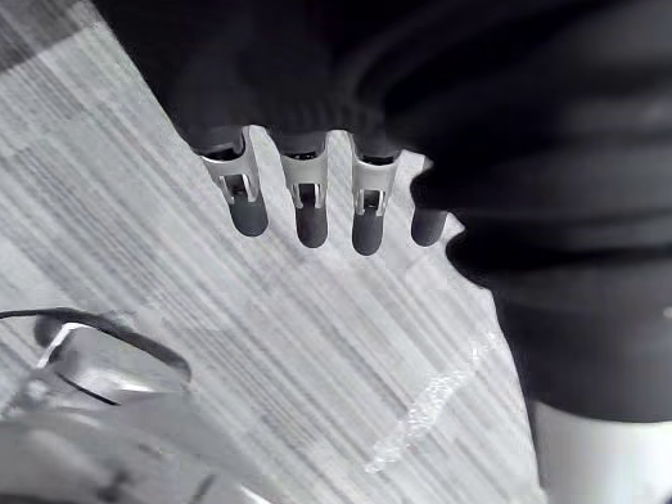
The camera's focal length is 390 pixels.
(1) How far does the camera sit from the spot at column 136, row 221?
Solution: 46.1 centimetres.
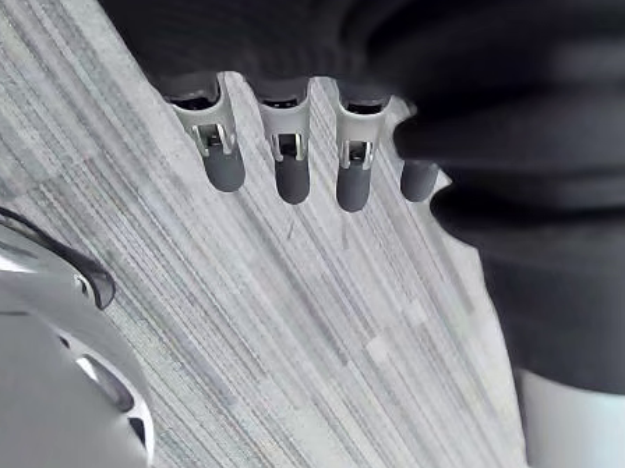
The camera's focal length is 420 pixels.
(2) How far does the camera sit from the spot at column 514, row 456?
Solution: 99.5 centimetres.
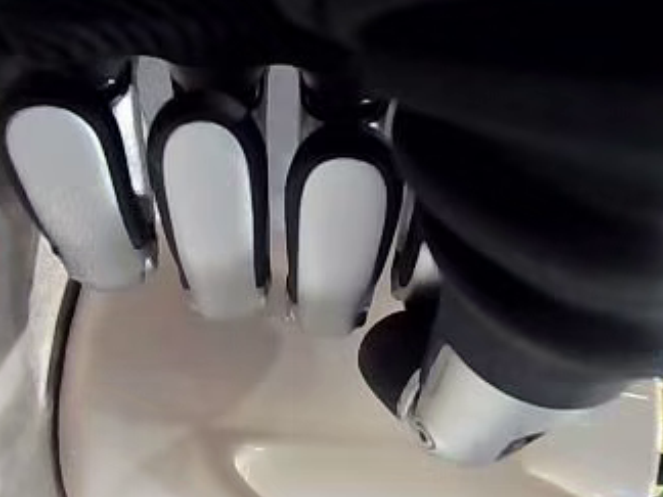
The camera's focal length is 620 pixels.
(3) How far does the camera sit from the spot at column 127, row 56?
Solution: 9.3 centimetres.
